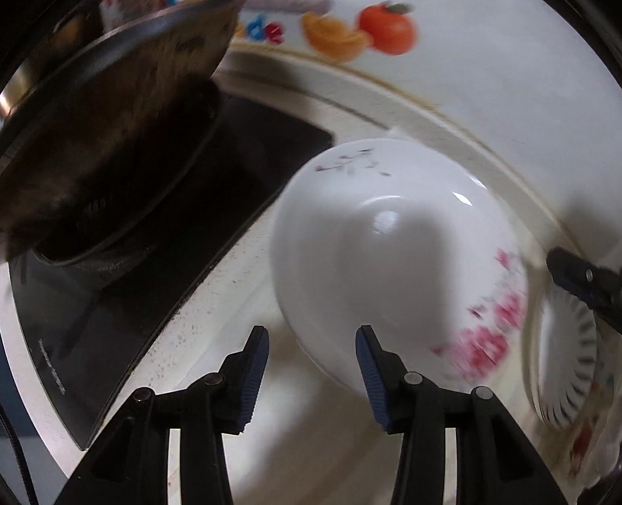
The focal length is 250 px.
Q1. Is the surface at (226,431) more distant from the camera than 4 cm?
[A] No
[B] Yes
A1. B

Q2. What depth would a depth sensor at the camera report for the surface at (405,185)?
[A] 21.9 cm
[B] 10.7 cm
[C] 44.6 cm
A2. A

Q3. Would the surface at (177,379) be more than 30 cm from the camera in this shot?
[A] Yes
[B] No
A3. B

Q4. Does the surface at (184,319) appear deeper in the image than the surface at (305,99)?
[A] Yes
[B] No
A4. B

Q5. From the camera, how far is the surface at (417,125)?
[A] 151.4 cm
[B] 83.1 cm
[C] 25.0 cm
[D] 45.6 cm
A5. C

